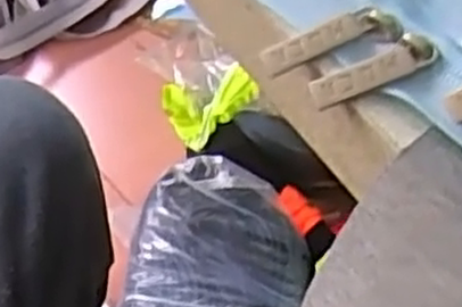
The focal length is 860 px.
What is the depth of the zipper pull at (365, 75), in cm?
25.4
